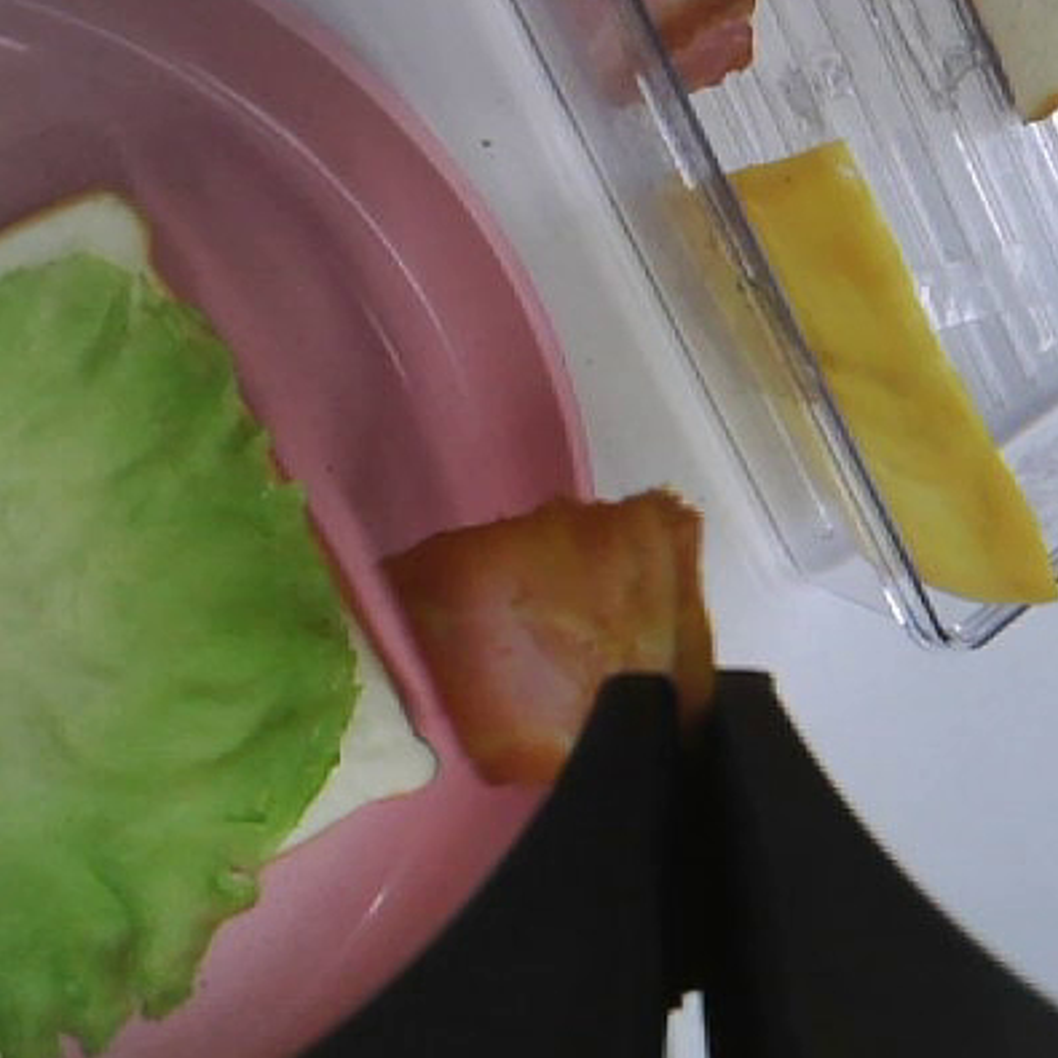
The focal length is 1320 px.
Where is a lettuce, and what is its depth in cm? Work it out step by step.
Position in the image: (70, 670)
Opposite edges: (95, 255), (95, 1051)
Size in pixels = 1051 - 255 = 796 px
True size: about 11.5 cm
Distance = focal length * true size / size in pixels = 1320 * 11.5 / 796 = 19.1 cm
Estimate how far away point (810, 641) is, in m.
0.286
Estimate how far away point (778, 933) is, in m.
0.077
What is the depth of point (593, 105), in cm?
25.3
